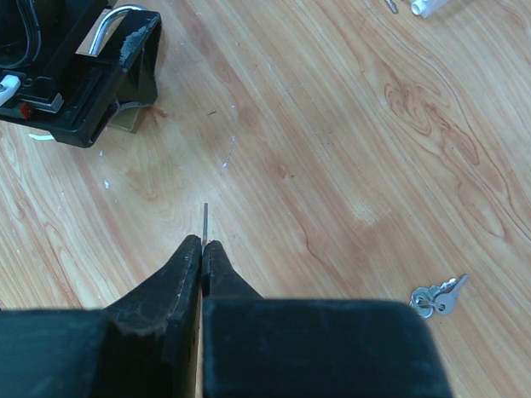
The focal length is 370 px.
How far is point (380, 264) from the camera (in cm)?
25.8
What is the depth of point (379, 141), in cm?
26.3
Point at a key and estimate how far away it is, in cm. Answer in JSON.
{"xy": [421, 300], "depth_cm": 25.0}
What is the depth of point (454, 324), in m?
0.247
